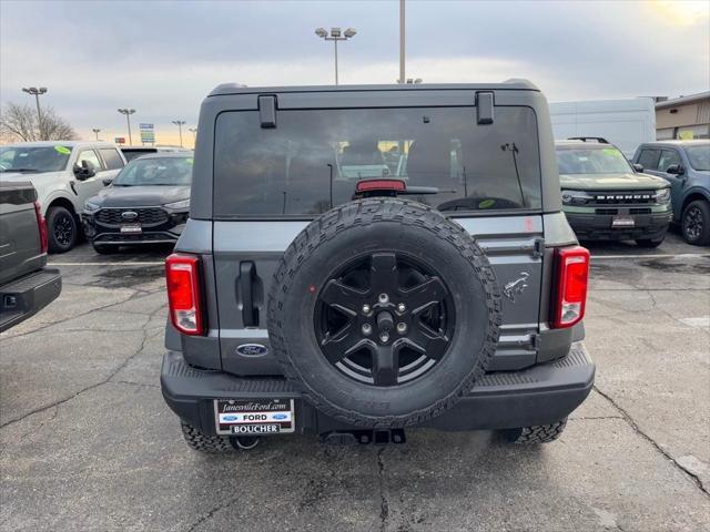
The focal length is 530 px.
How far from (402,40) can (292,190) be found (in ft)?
56.4

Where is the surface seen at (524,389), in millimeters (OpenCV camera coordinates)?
(749, 547, 2346)

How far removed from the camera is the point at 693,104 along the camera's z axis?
32625 millimetres

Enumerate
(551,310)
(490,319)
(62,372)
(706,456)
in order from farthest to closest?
(62,372) → (706,456) → (551,310) → (490,319)

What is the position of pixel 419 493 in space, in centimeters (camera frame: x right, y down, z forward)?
(33, 115, 267)

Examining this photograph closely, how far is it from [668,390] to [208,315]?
10.7ft

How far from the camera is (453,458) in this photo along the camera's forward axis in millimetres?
2975

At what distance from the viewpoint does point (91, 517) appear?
99.7 inches

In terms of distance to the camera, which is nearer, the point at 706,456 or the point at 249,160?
the point at 249,160

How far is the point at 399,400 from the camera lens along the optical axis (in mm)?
2096

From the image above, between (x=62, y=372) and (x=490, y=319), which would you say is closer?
(x=490, y=319)

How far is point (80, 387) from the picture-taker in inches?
157

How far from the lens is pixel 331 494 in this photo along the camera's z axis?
8.76ft

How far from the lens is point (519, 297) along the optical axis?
2.42m

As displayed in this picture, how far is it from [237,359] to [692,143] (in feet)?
35.2

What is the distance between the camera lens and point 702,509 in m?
2.51

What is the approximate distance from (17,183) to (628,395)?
4657mm

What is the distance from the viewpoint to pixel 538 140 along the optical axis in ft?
7.96

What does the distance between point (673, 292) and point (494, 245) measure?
526cm

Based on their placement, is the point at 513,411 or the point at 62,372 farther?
the point at 62,372

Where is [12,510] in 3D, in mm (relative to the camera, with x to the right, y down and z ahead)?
(-1674, 1197, 2594)

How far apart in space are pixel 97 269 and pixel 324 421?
7080 millimetres

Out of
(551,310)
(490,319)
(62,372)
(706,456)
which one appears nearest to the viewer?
(490,319)
